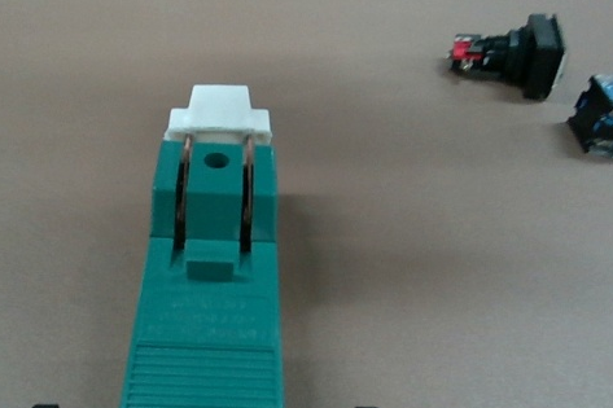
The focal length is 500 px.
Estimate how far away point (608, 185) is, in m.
0.255
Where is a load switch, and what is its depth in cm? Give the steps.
Position in the image: (205, 319)
Edges: (140, 285), (279, 285)
Size in pixels = 279 - 140 = 139 px
Actual size ≈ 4.3 cm
Depth = focal length · actual size / size in pixels = 500 · 4.3 / 139 = 15.5 cm
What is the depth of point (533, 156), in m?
0.270
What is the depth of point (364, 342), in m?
0.184
